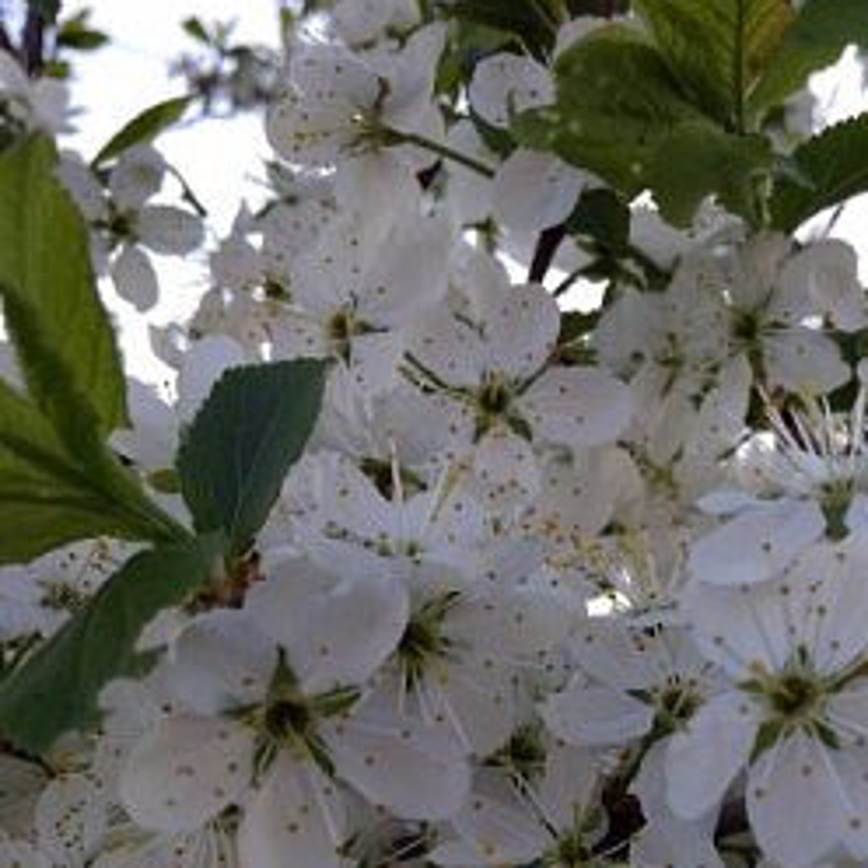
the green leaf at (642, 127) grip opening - 1.3 cm
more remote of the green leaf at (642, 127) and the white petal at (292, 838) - the green leaf
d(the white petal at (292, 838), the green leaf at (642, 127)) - 8.9 cm
